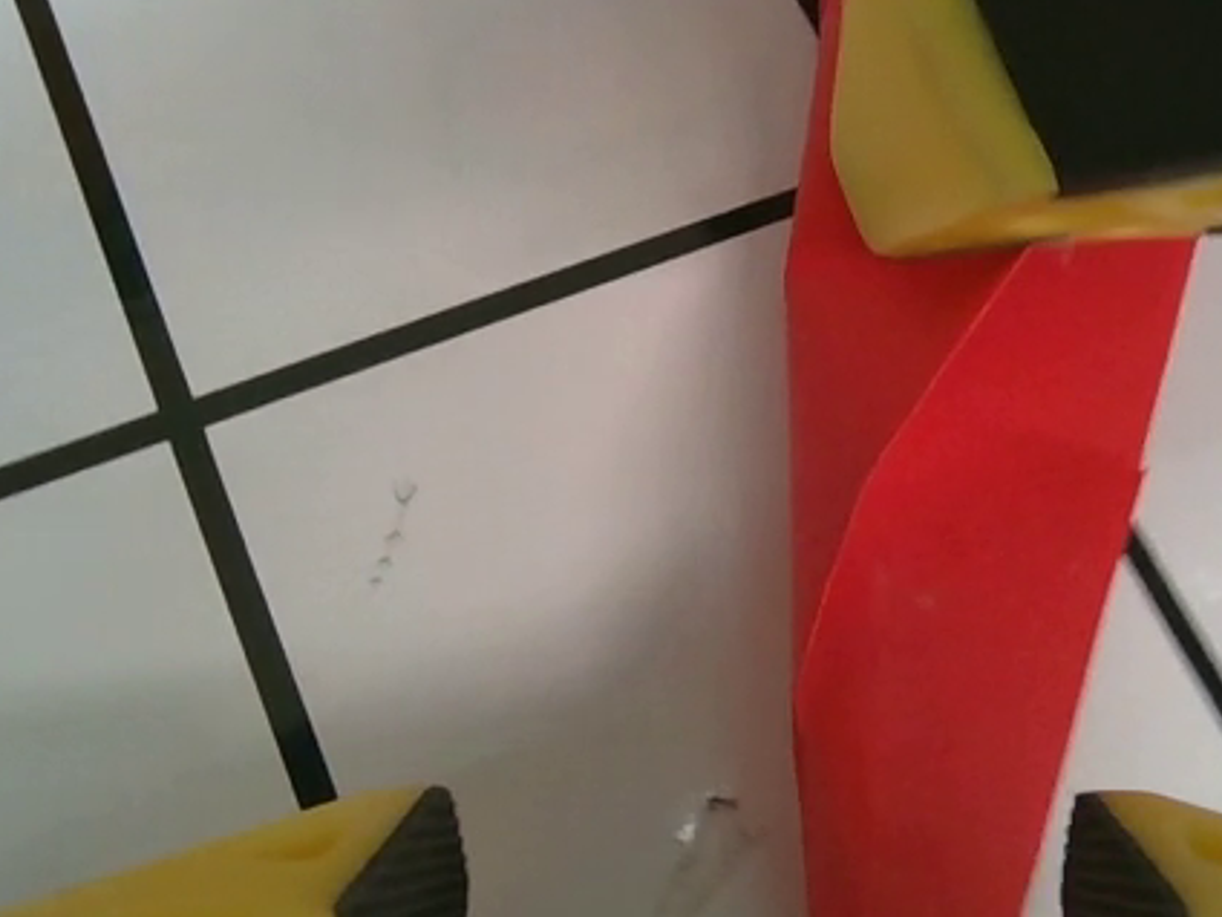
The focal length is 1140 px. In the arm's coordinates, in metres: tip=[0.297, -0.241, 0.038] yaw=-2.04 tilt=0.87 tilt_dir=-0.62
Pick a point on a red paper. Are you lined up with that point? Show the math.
Red paper: at (972, 393)
Spot straight below the gripper: (710, 858)
Gap right in the image: about 0.032 m
Gap up in the image: about 0.054 m
Image right, in the arm's axes = (cos(yaw), sin(yaw)) = (cos(-2.04), sin(-2.04)) = (-0.452, -0.892)
Image up, in the arm's axes = (-sin(yaw), cos(yaw)) = (0.892, -0.452)
Move = gap right * image right + gap up * image up = 0.032 * (-0.452, -0.892) + 0.054 * (0.892, -0.452) = (0.034, -0.053) m
Goal = tip + move = (0.297, -0.241) + (0.034, -0.053) = (0.331, -0.294) m
Length of the move = sqrt(0.034^2 + (-0.053)^2) = 0.063 m
Lined up (within 0.02 m)? 0.063 >= 0.02, so no
